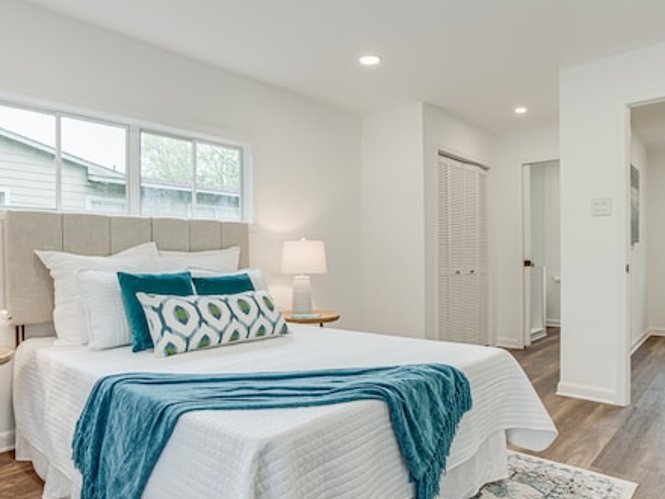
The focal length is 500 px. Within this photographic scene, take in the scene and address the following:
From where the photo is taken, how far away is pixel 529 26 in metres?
3.05

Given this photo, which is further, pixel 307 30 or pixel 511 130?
pixel 511 130

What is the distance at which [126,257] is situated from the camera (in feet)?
9.16

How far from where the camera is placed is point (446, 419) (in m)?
1.81

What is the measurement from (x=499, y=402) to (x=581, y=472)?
615 mm

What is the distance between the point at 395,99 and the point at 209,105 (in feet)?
5.49

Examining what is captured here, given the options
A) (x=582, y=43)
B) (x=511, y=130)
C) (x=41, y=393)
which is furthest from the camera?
(x=511, y=130)

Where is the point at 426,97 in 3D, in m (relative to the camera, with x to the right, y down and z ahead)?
(0.82, -1.31, 4.36)

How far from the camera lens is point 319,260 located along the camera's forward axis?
12.5ft

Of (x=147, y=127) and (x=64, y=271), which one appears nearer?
(x=64, y=271)

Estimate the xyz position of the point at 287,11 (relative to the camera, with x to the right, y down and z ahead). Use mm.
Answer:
(-254, -1339, 2827)

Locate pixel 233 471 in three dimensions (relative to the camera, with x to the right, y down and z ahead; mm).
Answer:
(-252, 564, 1240)

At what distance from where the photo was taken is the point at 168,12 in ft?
9.25

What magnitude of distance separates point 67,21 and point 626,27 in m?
3.33

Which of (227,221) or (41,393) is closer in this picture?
(41,393)

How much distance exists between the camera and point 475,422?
2028 millimetres

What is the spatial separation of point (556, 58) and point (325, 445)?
3.29 m

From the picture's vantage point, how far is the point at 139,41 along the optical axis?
10.4 feet

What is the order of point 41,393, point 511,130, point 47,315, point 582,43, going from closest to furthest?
point 41,393 → point 47,315 → point 582,43 → point 511,130

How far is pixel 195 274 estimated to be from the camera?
286cm

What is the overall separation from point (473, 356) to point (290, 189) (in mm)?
2419

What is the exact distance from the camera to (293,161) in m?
4.21

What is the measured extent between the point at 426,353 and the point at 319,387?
0.72 meters
